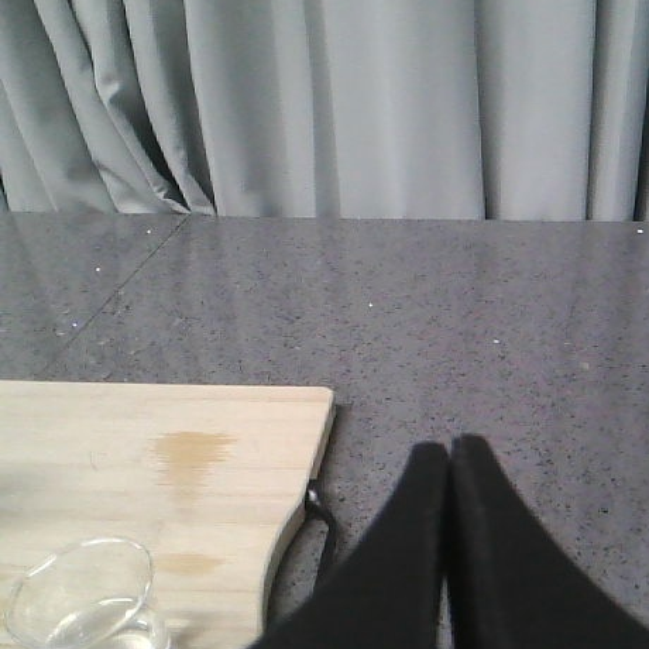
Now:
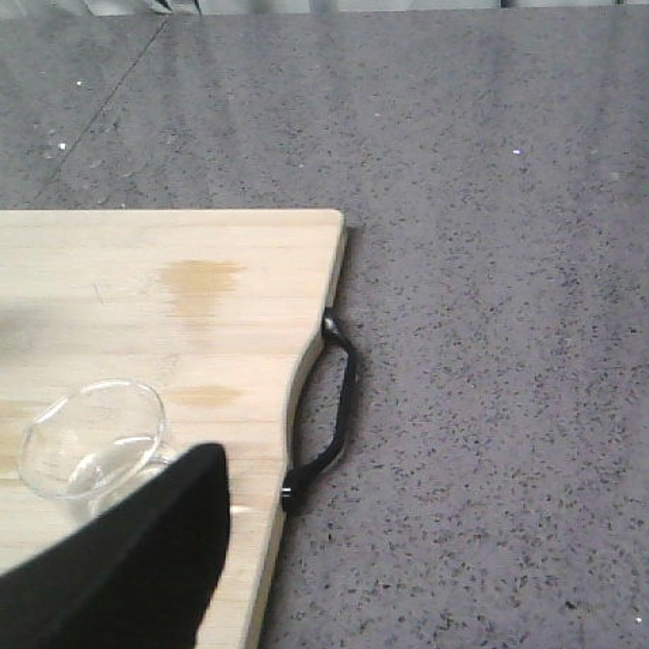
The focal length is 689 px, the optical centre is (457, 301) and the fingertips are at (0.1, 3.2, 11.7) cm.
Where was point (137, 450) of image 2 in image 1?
[118, 611]
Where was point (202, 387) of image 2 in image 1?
[184, 554]
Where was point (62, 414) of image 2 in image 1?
[53, 569]
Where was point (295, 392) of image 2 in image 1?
[274, 563]
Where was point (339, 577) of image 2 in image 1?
out of view
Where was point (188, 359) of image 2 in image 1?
[173, 526]
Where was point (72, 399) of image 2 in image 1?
[64, 556]
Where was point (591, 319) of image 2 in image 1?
[565, 498]
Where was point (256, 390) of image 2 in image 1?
[236, 559]
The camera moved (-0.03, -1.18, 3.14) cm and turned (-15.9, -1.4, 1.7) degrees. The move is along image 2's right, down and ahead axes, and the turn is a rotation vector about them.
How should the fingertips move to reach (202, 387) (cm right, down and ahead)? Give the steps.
Match in image 1: (184, 554)
Lens distortion: small, but there's too little parallax to triangulate reliably
Estimated depth: about 32.7 cm
Right of the camera = (x - centre x) * depth / focal length = (202 - 457) * 32.7 / 689 = -12.1 cm
Down from the camera = (y - centre y) * depth / focal length = (387 - 301) * 32.7 / 689 = 4.1 cm
From the fingertips = (right, down, depth) - fingertips = (-12.1, 4.1, 32.7) - (0.1, 3.2, 11.7) = (-12.2, 0.9, 21.0) cm
Between the fingers? no
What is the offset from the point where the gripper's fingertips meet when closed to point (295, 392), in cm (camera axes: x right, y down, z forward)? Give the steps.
Match in image 1: (274, 563)
Lens distortion: small, but there's too little parallax to triangulate reliably
Estimated depth: about 33.4 cm
Right of the camera = (x - centre x) * depth / focal length = (295 - 457) * 33.4 / 689 = -7.9 cm
Down from the camera = (y - centre y) * depth / focal length = (392 - 301) * 33.4 / 689 = 4.4 cm
From the fingertips = (right, down, depth) - fingertips = (-7.9, 4.4, 33.4) - (0.1, 3.2, 11.7) = (-8.0, 1.2, 21.7) cm
Between the fingers? no
